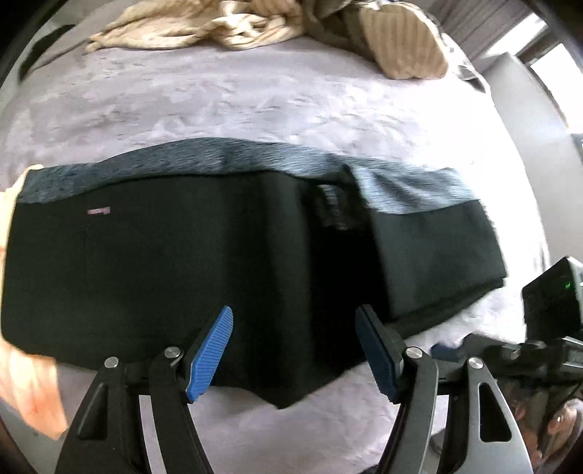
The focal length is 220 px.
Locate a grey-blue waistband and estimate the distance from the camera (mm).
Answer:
[226, 164], 179 mm

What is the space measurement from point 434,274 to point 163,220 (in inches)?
9.52

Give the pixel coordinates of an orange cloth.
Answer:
(26, 386)

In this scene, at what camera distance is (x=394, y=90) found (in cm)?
29.0

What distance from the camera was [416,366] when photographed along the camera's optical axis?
0.209 ft

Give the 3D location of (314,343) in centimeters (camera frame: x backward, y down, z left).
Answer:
(-16.5, 7.4, -1.7)

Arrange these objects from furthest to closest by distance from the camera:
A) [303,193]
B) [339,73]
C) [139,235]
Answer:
[339,73] > [303,193] > [139,235]

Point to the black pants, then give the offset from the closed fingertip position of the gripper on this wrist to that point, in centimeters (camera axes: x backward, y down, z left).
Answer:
(182,269), offset (-2.7, -1.8, 8.4)

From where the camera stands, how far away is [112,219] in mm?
144

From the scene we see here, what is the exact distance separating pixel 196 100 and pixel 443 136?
378 mm

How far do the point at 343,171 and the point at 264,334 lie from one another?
0.164 m

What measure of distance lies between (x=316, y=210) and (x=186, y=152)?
128 mm

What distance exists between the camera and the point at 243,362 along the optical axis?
0.512ft

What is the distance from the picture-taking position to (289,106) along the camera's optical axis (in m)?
0.230

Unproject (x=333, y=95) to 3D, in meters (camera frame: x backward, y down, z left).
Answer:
(-0.248, -0.206, -0.056)

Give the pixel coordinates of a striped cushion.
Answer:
[400, 47]

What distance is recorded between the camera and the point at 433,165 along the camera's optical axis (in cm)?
27.2

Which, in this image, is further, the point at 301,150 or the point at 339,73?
the point at 339,73

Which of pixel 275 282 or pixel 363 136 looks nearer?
pixel 275 282

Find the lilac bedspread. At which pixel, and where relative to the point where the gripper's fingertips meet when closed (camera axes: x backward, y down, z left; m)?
(254, 98), offset (-0.091, -0.213, 0.044)

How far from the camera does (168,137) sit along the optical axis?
0.192 metres

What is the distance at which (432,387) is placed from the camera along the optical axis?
5.2 cm
